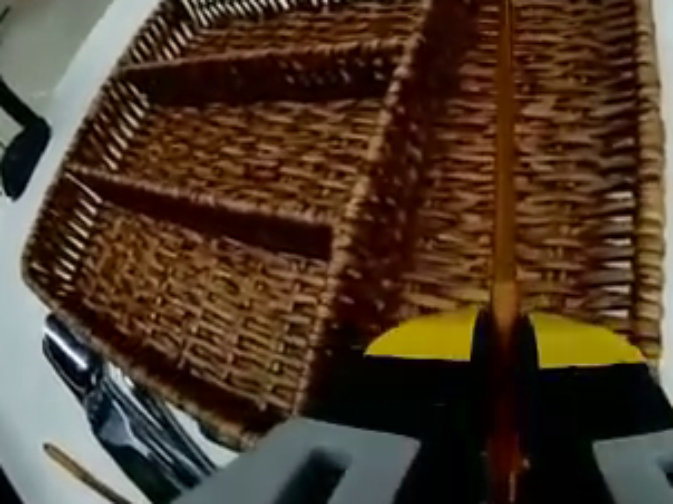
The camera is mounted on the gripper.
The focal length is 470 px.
**Question:** which one is more distant the surface at x=344, y=150 or the surface at x=170, y=143
**Answer:** The surface at x=170, y=143

**Question:** Would you say the wicker tray @ x=235, y=183 is behind the surface at x=375, y=154, depth-wise, from the camera's view?
**Answer:** Yep

**Question:** Using depth, how far is the wicker tray @ x=235, y=183 from the surface at x=170, y=143, in cm?
**Answer:** 8.8 centimetres

**Question:** Can you estimate how far the surface at x=375, y=154 is from the surface at x=344, y=150, in cm?
**Answer:** 6.8 centimetres

